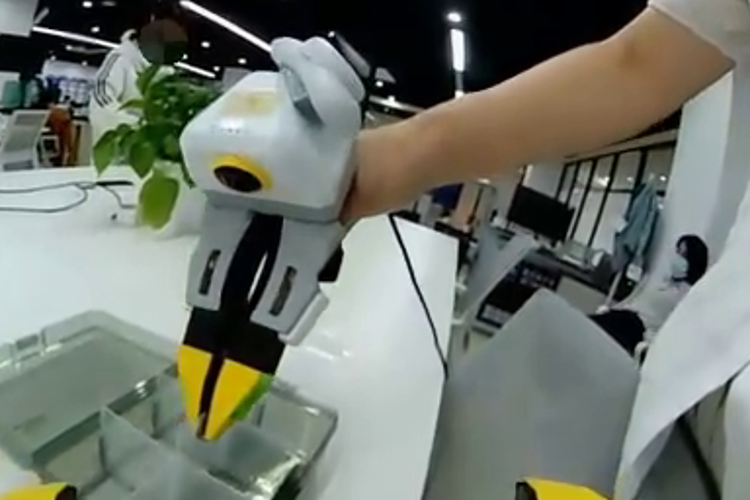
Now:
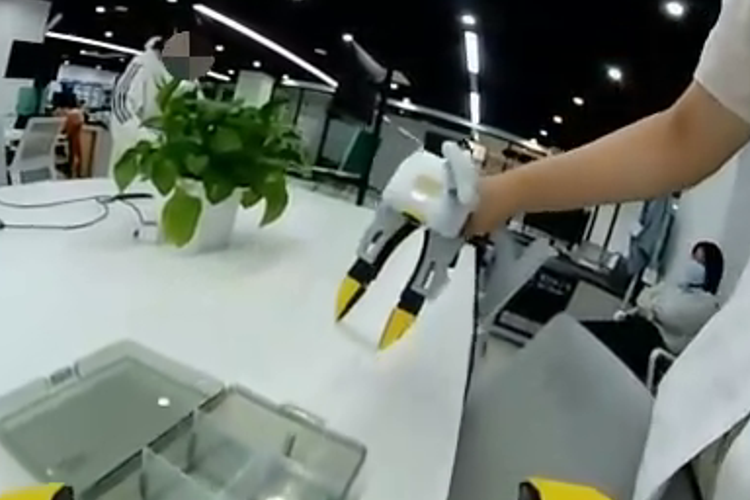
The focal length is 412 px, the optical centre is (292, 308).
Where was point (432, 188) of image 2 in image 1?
moved
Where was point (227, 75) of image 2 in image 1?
[212, 71]
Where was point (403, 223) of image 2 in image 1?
moved
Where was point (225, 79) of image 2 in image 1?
[210, 75]
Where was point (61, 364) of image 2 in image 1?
[28, 331]
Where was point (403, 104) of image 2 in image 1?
[388, 102]
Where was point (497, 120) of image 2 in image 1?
hidden
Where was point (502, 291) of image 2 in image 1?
[484, 284]
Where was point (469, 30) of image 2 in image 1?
[455, 27]
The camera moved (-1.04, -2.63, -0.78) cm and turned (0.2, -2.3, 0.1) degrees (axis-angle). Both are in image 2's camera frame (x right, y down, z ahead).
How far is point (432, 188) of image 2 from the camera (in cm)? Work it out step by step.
Match in image 1: it moved, so can't triangulate
Depth by eye ≈ 31.1 cm
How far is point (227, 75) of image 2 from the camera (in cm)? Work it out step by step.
Match in image 1: (212, 71)
Lens distortion: too large to triangulate
Depth by eye ≈ 515.0 cm
